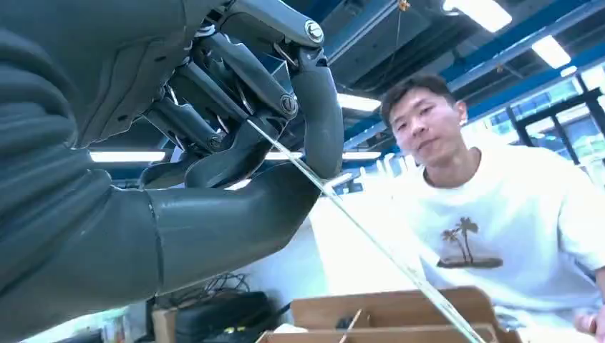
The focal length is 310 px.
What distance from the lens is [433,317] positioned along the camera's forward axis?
7.76 inches

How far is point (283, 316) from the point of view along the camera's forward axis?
703mm

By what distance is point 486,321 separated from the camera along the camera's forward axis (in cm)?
17.3

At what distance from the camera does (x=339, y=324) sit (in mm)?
256

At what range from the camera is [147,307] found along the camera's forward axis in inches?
42.85
